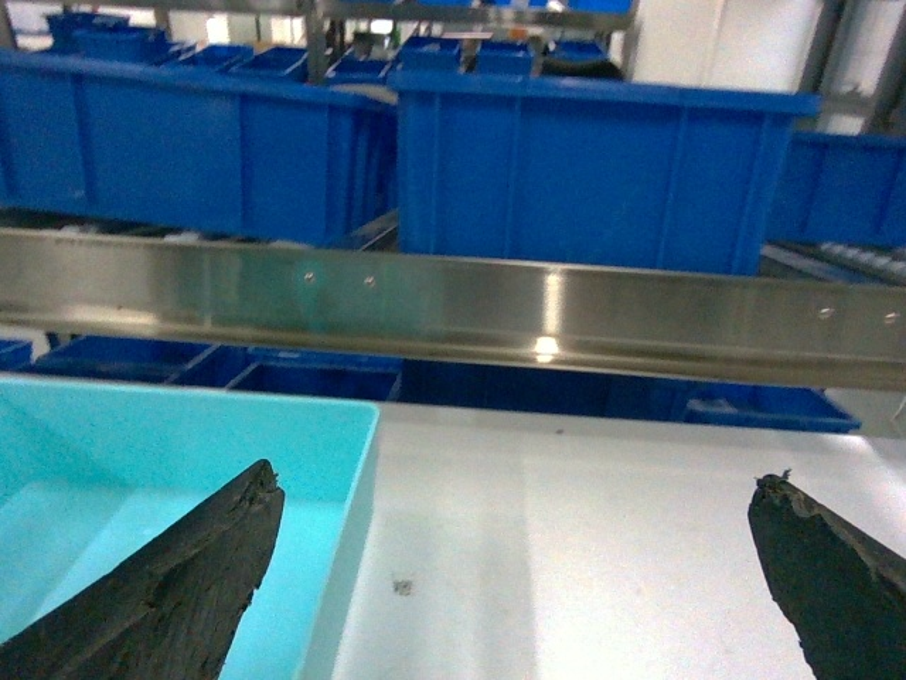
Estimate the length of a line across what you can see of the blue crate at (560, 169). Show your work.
True span ≈ 32.4 cm
Opposite edges: (399, 157), (774, 187)
Span in pixels = √((774 - 399)² + (187 - 157)²) = 376 px
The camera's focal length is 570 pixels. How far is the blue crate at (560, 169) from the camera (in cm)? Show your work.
Distance = focal length × true span / span in pixels = 570 × 32.4 / 376 = 49.1 cm
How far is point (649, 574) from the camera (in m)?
0.437
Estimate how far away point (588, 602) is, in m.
0.413
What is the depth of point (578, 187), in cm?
50.0
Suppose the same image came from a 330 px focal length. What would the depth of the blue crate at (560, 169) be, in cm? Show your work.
Distance = focal length × true span / span in pixels = 330 × 32.4 / 376 = 28.4 cm
